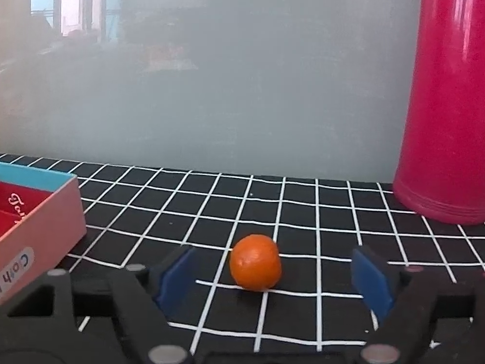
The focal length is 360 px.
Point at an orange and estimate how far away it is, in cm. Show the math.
Location: (256, 264)
Edges: (255, 234), (255, 291)
Apparent size = 291 − 234 = 57 px
True size ≈ 4.1 cm
Distance from the camera = focal length × true size ÷ apparent size = 360 × 4.1 ÷ 57 = 25.9 cm
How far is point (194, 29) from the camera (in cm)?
43.1
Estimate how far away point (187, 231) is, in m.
0.328
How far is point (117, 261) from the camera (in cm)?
27.7
